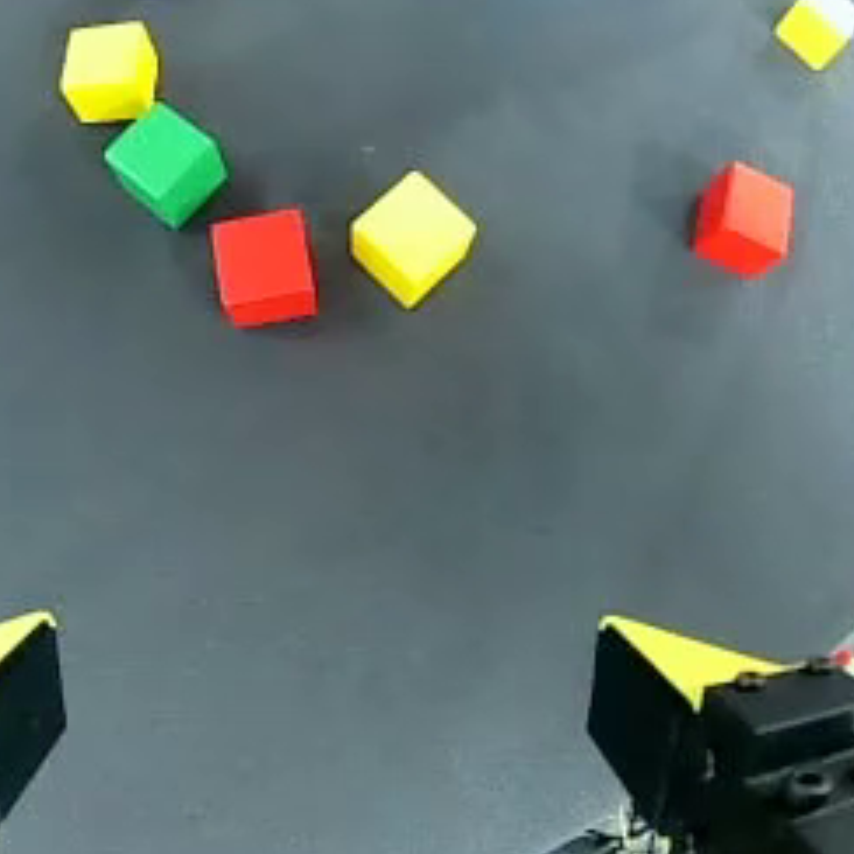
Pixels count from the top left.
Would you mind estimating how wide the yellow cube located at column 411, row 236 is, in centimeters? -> 4
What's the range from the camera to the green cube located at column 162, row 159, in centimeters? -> 25
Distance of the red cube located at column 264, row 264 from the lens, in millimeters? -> 240
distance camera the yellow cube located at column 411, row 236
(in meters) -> 0.24
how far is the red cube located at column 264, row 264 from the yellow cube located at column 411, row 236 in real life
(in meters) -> 0.05
